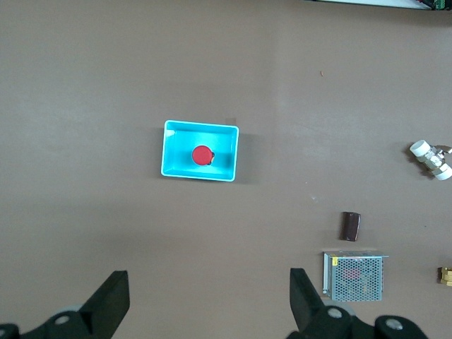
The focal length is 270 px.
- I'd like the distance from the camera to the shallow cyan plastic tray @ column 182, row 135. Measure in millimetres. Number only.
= 603
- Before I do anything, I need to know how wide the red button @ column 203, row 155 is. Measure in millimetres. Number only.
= 40
